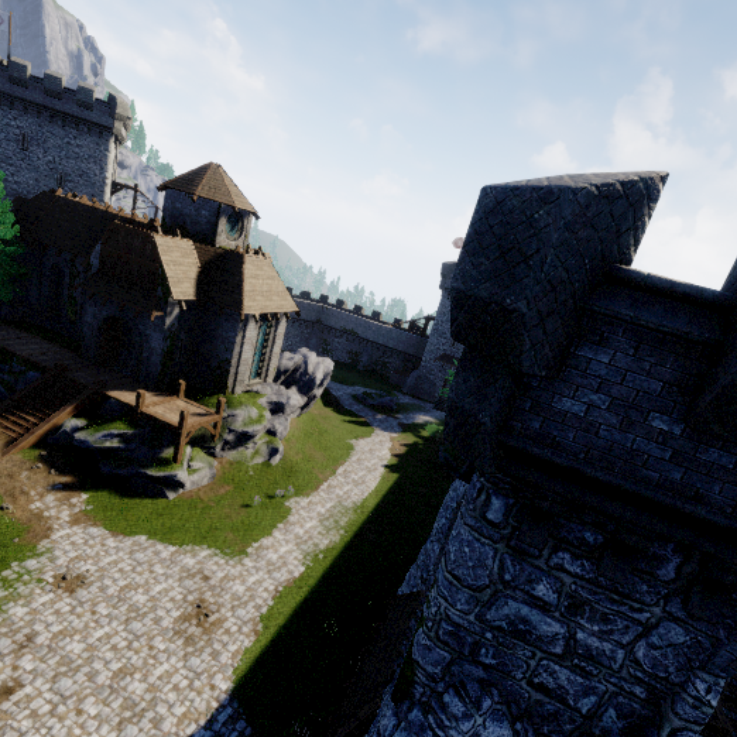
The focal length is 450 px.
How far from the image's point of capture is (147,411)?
2532cm

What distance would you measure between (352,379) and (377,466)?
22.8 m

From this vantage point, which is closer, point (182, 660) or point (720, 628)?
point (720, 628)

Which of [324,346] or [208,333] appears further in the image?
[324,346]

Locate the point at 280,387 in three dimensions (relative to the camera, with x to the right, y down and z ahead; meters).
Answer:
(-6.67, 1.53, 34.54)

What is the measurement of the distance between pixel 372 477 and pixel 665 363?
99.4 ft

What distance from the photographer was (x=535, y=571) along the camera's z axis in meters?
5.75

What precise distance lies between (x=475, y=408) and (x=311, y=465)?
28.4 meters

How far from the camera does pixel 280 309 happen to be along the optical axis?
106ft

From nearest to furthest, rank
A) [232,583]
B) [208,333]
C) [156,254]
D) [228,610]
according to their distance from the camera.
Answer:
1. [228,610]
2. [232,583]
3. [156,254]
4. [208,333]

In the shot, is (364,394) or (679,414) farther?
(364,394)

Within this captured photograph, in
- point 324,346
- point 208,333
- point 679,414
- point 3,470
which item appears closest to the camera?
point 679,414

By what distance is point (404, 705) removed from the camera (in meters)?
6.75

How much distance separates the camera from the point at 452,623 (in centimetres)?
627

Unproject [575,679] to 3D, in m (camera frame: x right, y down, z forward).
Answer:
(2.77, 4.17, 5.76)

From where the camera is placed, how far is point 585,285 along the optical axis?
180 inches

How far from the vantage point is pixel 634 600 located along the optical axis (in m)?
5.37

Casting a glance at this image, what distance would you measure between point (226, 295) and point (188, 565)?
15897 mm

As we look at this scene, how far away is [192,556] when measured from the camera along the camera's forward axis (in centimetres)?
2111

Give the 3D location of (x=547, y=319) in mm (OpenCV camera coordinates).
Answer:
(1803, -481, 4524)

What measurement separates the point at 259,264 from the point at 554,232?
1144 inches

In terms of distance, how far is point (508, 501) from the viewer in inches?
226

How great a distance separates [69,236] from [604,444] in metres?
37.9
